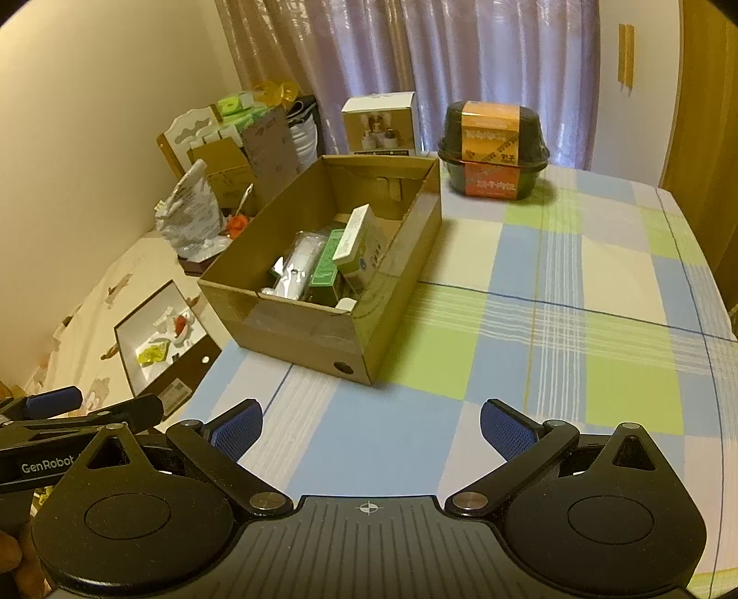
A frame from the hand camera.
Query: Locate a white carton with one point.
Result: (x=357, y=230)
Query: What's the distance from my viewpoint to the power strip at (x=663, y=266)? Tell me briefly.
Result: I don't see any power strip in this image.
